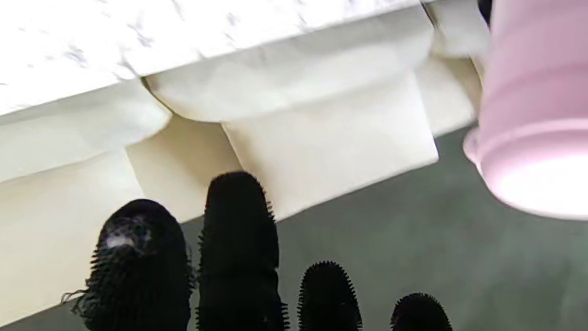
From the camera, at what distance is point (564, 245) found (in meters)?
0.713

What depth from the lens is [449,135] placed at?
0.719 metres

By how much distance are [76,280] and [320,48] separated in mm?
431

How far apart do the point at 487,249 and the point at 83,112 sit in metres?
0.599

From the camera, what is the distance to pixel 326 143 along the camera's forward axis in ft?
2.117

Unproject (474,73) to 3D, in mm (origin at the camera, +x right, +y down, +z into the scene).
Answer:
(312, -159, 738)

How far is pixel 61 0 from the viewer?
32.6cm

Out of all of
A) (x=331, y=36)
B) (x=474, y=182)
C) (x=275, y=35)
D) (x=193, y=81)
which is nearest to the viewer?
(x=275, y=35)

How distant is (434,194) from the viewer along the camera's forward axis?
2.222ft

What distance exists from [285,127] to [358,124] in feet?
0.373

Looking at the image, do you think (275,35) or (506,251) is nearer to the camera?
(275,35)

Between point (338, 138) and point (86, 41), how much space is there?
0.361 m

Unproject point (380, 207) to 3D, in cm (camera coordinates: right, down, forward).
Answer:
(13.1, 6.3, 64.5)

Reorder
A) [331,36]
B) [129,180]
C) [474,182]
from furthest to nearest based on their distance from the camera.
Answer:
[474,182] → [331,36] → [129,180]

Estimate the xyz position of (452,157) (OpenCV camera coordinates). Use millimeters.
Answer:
(266, -13, 709)

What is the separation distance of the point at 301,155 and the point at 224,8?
26.5 centimetres

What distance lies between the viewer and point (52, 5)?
1.075 ft

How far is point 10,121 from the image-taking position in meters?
0.515

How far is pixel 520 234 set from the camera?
0.695 m

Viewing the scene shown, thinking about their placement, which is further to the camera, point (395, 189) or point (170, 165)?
point (395, 189)

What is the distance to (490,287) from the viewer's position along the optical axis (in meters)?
0.646

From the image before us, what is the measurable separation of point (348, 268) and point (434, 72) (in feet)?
1.174

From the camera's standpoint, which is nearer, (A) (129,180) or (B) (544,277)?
(A) (129,180)
